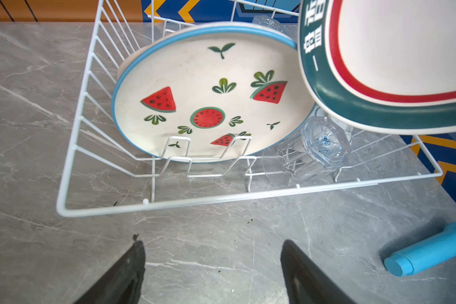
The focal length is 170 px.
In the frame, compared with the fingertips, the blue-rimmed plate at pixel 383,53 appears higher.
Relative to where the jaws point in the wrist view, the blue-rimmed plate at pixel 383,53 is 9.1 cm up.
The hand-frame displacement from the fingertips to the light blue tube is 29.2 cm to the right, 18.4 cm down and 10.3 cm forward.
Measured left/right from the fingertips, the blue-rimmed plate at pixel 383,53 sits 11.9 cm to the right.
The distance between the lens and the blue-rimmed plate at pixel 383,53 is 12.0 cm.
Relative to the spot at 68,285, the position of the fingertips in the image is higher.
